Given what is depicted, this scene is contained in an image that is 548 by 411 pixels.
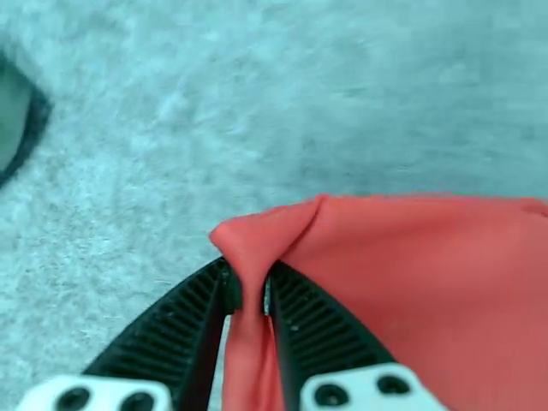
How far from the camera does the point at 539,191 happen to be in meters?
0.173

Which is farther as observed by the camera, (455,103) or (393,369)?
(455,103)

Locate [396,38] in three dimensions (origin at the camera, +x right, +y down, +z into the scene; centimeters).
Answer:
(5.3, -6.5, 15.6)

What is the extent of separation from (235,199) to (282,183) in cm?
2.1

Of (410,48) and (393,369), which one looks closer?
(393,369)

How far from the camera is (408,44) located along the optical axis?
0.157 m

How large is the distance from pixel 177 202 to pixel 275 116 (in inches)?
2.18

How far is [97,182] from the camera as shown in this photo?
16.4 centimetres

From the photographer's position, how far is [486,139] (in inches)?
6.58

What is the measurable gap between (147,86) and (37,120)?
4.7 cm

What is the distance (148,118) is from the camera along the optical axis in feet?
0.522

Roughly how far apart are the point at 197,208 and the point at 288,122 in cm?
5.4

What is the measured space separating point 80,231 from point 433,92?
160mm

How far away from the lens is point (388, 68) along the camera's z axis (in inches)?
6.24

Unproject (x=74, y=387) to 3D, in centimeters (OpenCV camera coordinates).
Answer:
(-3.6, 3.5, 7.4)

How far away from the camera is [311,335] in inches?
3.64

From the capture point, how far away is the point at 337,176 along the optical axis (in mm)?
168

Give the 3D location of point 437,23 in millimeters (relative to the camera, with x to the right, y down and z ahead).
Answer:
(69, -70, 155)

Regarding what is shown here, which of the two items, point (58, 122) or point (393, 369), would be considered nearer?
point (393, 369)

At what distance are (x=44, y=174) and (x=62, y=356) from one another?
0.086m

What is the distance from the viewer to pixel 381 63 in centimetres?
15.8
